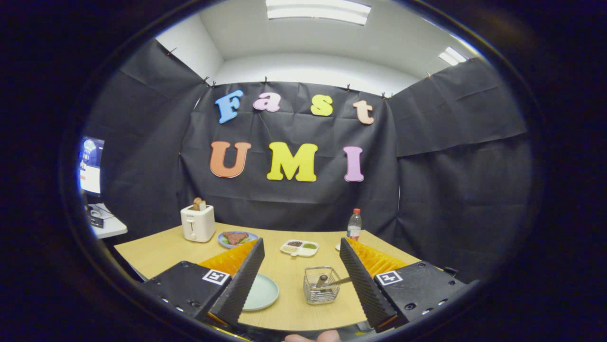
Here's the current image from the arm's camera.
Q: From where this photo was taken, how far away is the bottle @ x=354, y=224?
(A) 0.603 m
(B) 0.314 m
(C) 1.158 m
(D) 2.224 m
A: A
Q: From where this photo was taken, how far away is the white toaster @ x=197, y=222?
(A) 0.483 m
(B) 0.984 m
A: A
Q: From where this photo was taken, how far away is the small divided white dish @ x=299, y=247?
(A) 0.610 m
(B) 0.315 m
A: A
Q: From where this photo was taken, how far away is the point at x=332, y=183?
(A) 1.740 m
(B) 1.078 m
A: B
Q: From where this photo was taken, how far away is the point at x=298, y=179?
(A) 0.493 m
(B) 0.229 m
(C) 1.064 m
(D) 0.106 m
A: C
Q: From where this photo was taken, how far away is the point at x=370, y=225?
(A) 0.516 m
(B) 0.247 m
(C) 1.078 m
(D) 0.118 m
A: C
